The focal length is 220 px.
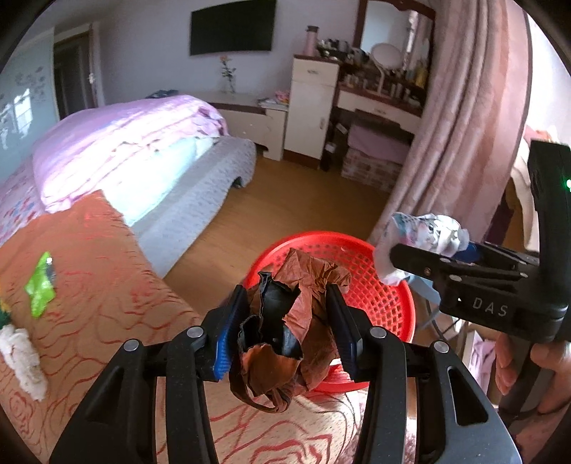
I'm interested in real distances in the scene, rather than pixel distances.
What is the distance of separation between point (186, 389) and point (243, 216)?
110.5 cm

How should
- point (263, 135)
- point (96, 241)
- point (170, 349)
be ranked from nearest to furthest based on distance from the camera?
point (170, 349), point (96, 241), point (263, 135)

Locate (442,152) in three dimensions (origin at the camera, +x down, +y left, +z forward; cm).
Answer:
(-27.7, -50.9, 54.1)

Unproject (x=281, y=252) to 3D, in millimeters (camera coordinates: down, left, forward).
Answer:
(19, 5, 285)

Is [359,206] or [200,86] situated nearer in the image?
[359,206]

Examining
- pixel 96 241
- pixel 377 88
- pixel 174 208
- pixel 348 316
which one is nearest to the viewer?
pixel 348 316

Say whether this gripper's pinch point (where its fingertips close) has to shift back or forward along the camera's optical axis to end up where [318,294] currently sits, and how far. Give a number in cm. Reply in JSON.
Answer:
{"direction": "back", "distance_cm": 2.7}

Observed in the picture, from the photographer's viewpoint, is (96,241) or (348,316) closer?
(348,316)

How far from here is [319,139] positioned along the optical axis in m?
1.367

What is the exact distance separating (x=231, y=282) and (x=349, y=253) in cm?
66.1

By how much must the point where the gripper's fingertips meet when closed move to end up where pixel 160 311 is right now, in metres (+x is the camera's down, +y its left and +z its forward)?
(0.026, 0.104, 0.025)

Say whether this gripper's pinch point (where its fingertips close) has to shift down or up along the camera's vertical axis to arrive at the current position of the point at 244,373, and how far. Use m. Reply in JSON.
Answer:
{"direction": "down", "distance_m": 0.022}

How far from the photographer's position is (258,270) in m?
0.255

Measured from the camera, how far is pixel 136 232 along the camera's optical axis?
0.647 metres

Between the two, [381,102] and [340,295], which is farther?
[381,102]

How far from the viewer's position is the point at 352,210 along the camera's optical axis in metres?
1.248

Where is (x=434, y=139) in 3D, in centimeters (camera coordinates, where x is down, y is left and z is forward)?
(-31.9, -47.9, 53.8)

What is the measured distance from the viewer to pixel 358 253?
11.92 inches

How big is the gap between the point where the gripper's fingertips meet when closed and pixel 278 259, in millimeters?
154

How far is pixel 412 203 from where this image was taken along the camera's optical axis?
0.715 meters

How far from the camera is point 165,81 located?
1.811m

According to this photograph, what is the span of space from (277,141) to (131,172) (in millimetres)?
1104

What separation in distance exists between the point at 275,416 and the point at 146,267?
0.182 metres

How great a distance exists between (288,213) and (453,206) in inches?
32.01

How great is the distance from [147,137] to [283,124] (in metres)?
0.978

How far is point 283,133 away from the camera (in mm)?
1426

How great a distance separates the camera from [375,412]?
1.58 inches
